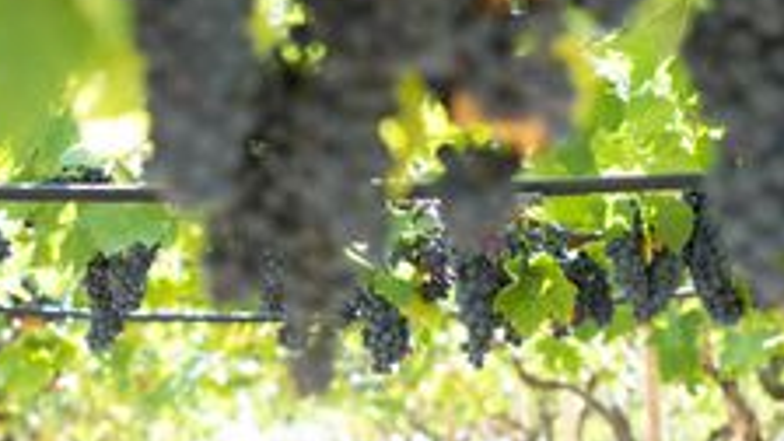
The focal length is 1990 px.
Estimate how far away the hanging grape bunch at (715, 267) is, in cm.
388.3
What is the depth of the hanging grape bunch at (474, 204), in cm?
167.8
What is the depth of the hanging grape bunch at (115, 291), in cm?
480.9
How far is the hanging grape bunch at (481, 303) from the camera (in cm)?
449.2
